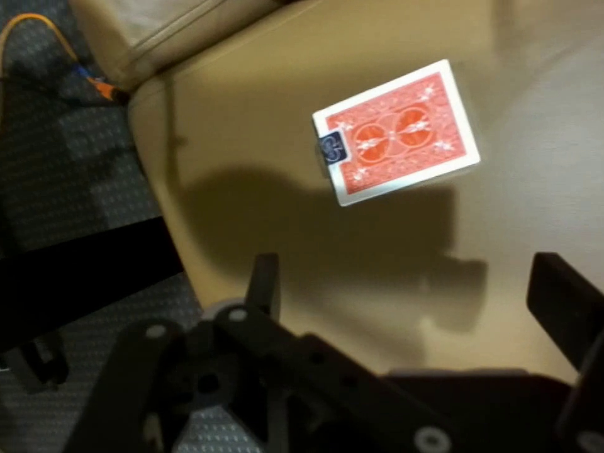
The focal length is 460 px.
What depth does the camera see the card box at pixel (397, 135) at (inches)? 11.4 in
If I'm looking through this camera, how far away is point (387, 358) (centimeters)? 35.0 cm
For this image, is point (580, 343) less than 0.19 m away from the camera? yes
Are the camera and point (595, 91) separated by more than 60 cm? no
